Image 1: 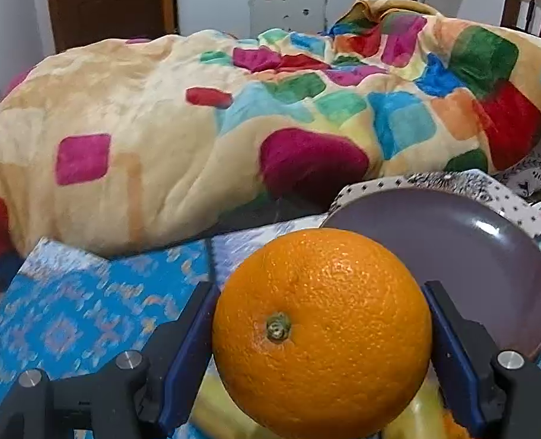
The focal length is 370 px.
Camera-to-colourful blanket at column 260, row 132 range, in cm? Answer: 46.1
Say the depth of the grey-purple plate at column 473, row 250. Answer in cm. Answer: 27.1
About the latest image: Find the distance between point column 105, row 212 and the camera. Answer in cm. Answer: 45.2
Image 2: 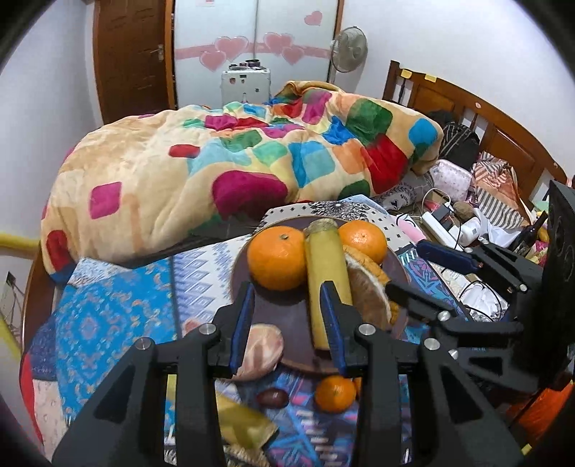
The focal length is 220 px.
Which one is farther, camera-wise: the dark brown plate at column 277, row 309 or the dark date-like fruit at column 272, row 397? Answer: dark brown plate
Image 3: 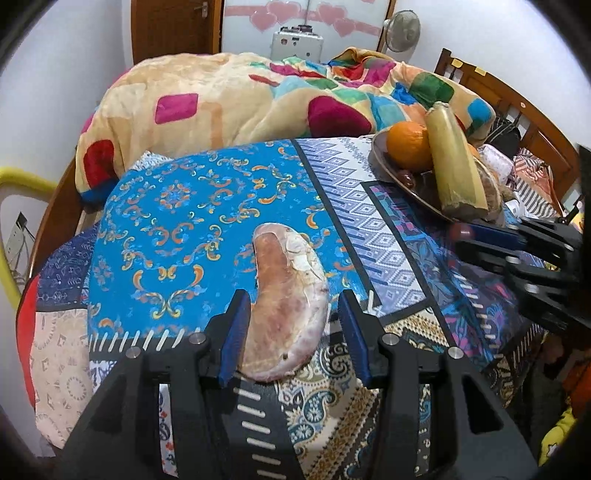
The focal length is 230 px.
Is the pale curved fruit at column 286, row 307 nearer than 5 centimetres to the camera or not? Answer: No.
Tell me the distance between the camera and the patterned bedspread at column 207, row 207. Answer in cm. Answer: 17.6
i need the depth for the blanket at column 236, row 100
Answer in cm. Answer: 38.4
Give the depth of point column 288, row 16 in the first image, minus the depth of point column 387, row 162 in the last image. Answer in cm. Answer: 127.3
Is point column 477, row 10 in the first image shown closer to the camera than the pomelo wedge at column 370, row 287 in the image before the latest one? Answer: No.
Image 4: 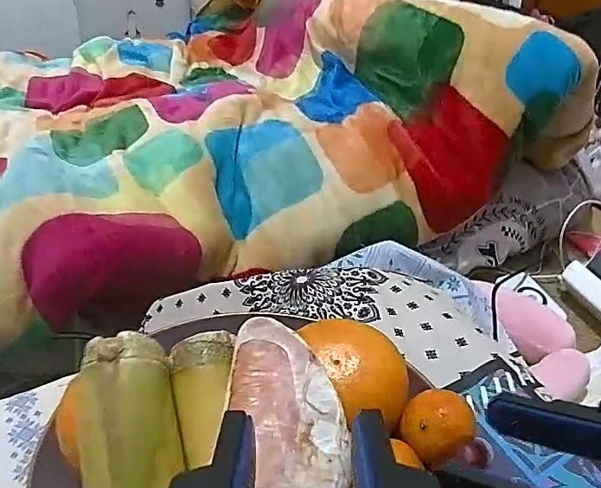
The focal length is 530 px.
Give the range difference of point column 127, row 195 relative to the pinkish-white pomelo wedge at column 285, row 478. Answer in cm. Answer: 33.9
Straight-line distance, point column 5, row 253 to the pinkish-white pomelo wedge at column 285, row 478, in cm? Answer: 33.7
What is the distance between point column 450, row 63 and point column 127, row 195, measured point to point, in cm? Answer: 40.1
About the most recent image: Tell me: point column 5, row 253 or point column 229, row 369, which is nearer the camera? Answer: point column 229, row 369
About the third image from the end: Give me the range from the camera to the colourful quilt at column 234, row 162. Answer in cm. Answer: 43.6
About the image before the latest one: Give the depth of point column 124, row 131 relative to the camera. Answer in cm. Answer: 34.8
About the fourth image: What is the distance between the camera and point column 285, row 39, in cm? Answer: 81.4
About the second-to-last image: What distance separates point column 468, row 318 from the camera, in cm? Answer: 13.2
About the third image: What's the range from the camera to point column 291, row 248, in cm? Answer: 13.6
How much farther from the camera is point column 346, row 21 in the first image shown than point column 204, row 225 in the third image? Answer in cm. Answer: 89.2
